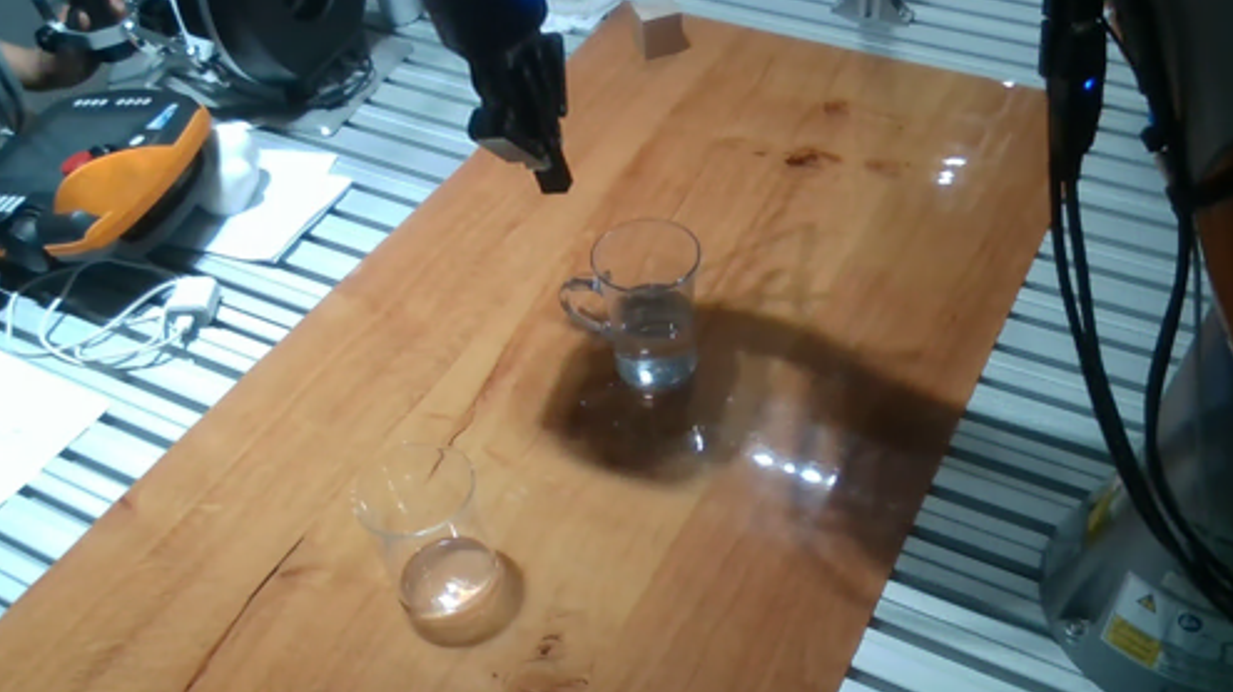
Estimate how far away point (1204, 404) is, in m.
0.675
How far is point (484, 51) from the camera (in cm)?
73.1
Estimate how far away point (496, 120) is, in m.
0.740
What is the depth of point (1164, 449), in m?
0.687
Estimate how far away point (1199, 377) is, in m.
0.681
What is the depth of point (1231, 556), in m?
0.663
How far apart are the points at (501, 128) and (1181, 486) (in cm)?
47.6
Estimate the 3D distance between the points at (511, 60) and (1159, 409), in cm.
46.9
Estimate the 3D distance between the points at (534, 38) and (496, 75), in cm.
6.0
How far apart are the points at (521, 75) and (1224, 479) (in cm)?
50.4
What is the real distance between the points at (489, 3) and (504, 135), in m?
0.082
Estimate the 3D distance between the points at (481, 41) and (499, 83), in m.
0.029
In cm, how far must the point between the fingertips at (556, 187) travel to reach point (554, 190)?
2.0
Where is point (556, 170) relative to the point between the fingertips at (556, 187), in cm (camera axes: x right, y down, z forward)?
0.3, -0.8, -2.5
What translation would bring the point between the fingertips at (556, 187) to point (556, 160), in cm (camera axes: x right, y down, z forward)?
0.3, -1.5, -2.6
